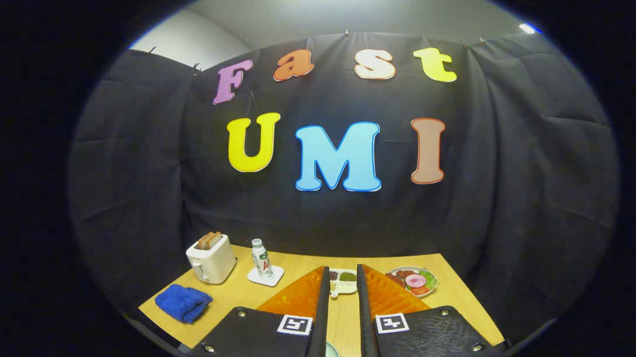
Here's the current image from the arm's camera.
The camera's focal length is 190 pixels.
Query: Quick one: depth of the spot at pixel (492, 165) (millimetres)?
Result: 602 mm
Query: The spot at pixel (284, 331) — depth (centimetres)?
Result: 5.1 cm
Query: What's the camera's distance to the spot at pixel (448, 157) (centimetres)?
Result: 67.0 cm
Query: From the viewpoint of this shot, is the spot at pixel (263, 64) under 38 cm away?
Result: no
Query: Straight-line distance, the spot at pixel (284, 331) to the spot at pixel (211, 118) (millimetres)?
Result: 1236 mm
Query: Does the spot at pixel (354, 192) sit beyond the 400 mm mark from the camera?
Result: yes
